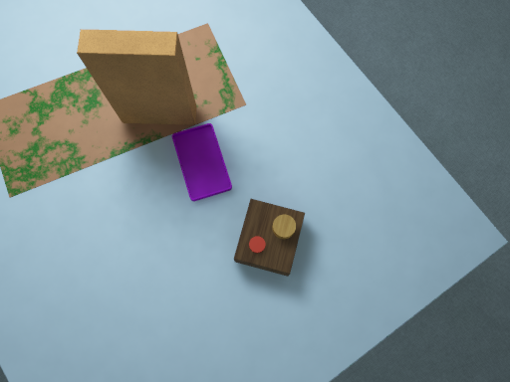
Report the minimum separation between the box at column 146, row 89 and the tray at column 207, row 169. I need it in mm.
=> ~9mm
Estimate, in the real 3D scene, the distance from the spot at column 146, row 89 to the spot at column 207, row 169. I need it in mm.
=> ~193mm
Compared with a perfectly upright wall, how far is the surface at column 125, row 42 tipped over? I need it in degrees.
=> ~90 deg
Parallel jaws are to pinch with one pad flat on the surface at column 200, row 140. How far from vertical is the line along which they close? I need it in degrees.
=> ~0 deg
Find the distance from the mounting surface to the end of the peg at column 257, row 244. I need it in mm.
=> ~7mm
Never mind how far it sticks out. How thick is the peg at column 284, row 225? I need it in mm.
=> ~40mm
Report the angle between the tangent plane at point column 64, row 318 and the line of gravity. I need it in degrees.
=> ~90 deg
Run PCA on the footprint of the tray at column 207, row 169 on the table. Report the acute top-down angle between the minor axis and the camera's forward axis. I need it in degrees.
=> ~72 deg
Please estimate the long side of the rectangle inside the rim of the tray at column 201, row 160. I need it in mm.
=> ~134mm
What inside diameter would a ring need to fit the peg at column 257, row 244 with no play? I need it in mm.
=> ~28mm
